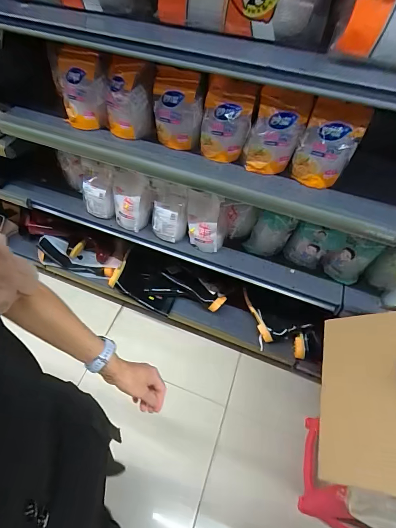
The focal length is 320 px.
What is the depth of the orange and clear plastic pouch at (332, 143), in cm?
76.9
